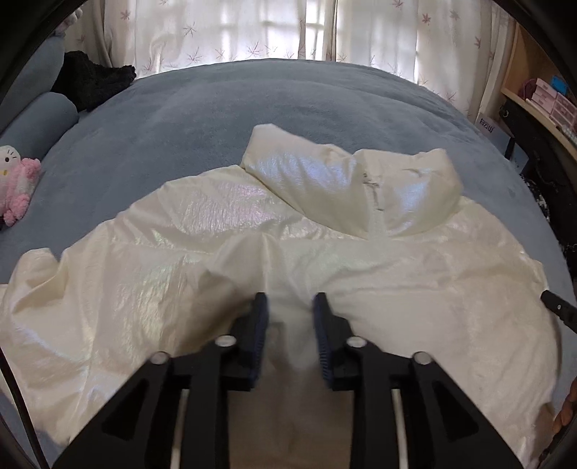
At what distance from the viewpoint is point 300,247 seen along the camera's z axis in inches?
5.71

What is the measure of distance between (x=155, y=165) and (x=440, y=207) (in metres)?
0.326

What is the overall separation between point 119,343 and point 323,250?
14.9 cm

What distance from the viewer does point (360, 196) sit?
0.544ft

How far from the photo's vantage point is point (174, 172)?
0.230m

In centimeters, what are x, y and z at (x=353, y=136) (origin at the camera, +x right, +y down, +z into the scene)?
(10.0, -15.9, 29.5)

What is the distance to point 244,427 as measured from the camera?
0.268 feet

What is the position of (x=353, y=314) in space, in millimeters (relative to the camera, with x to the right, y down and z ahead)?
(39, 41, 121)

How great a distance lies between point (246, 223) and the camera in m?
0.150

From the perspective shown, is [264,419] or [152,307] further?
[152,307]

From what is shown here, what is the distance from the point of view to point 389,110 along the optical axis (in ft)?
1.273

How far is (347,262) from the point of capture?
0.141 meters

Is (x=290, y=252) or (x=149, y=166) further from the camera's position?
(x=149, y=166)

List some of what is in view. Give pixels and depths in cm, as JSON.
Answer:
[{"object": "jacket", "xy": [202, 231], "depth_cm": 14.5}]

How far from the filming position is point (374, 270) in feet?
0.458

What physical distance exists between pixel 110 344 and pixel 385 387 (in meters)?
0.151

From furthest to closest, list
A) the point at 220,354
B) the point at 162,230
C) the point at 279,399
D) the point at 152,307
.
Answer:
1. the point at 162,230
2. the point at 152,307
3. the point at 279,399
4. the point at 220,354

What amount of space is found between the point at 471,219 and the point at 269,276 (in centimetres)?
21.2
